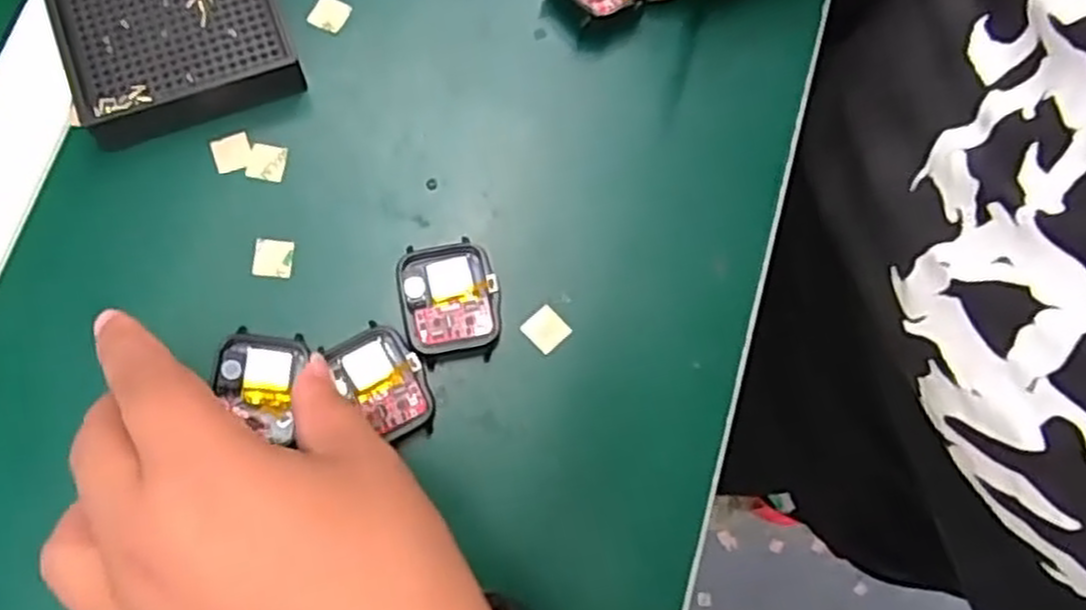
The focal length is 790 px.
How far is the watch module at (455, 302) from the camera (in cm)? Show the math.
Edges: (462, 239), (462, 358)
Physical size ≈ 4.8 cm
Size in the image = 358 - 239 = 119 px
Distance from the camera = focal length × physical size / size in the image = 790 × 4.8 / 119 = 31.9 cm
